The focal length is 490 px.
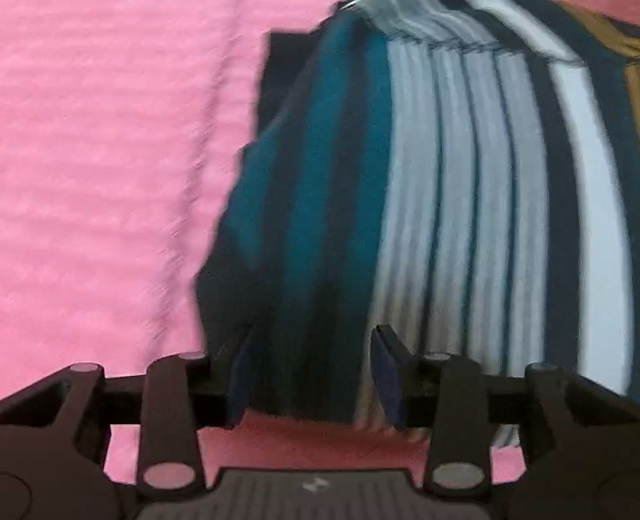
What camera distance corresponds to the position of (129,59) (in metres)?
0.272

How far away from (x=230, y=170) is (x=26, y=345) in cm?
13.7

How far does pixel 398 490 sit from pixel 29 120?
0.970 ft

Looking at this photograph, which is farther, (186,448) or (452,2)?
(452,2)

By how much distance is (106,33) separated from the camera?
0.282 m

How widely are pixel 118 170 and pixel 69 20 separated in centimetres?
15.0

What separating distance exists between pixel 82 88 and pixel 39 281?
124 millimetres

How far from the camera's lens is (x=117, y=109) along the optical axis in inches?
10.16

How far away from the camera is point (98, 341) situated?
0.211 meters

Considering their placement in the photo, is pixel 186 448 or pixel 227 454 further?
pixel 227 454

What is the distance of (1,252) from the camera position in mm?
226

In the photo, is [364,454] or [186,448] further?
[364,454]

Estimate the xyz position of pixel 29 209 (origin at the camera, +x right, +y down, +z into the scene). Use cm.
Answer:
(-15.9, -2.6, 23.5)

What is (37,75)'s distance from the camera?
27.1 cm

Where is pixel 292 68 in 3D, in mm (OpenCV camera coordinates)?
(-16, -108, 264)

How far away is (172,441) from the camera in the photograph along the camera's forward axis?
0.072 meters

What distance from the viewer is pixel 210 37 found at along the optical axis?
277mm

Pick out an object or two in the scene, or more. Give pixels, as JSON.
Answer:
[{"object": "striped shirt", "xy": [489, 205]}]
